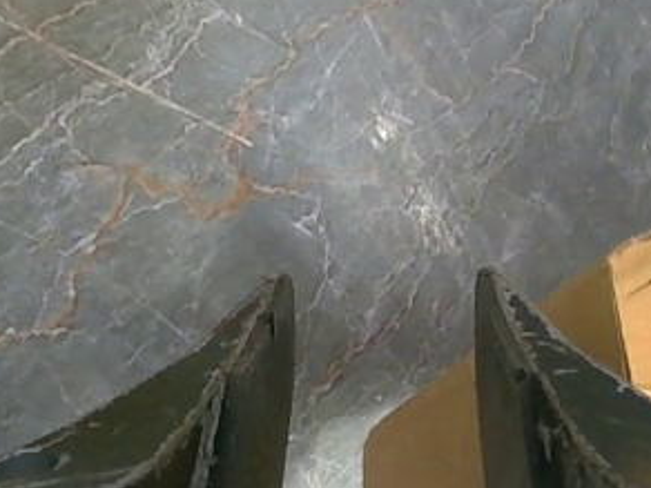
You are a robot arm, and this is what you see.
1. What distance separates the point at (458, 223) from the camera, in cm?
It's roughly 24.0 cm from the lens.
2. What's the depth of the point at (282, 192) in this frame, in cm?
The camera is 21.6 cm from the point at (282, 192).
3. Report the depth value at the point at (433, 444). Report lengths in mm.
194 mm from the camera.
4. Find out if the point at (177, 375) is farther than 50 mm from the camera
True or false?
True
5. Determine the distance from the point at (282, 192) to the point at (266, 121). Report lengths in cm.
They're about 1.8 cm apart.
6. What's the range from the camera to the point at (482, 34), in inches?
It's about 9.9 in away.
